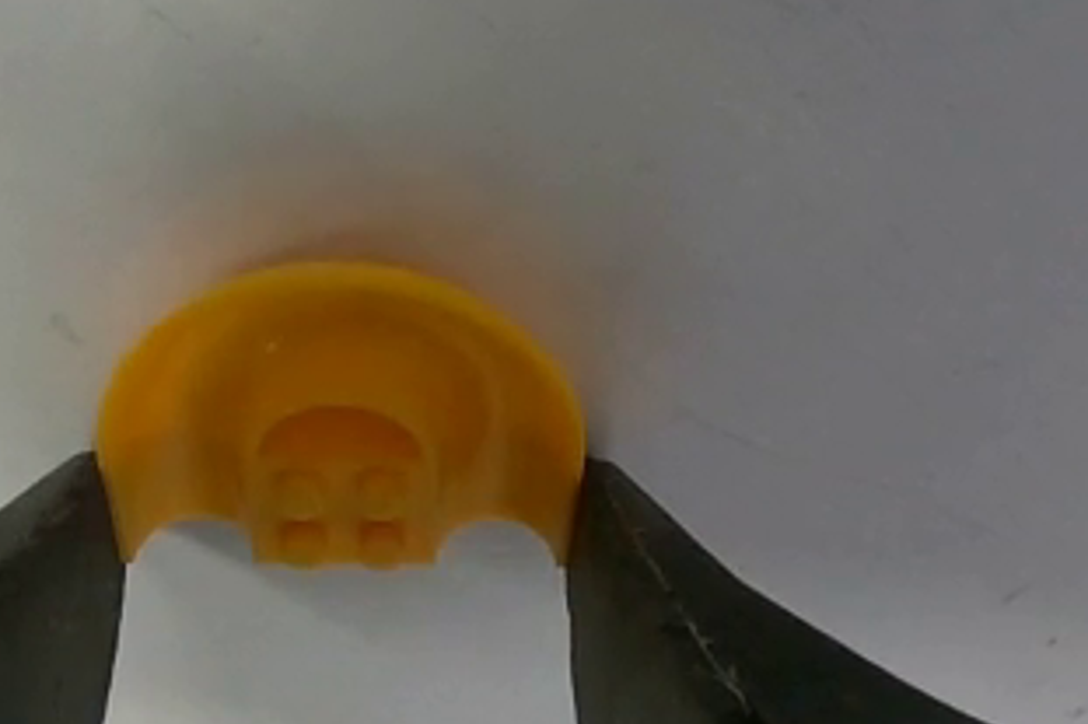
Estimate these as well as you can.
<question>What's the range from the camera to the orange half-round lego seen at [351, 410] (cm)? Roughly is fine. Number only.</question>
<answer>13</answer>
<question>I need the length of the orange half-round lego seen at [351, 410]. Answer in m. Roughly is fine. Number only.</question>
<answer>0.05</answer>
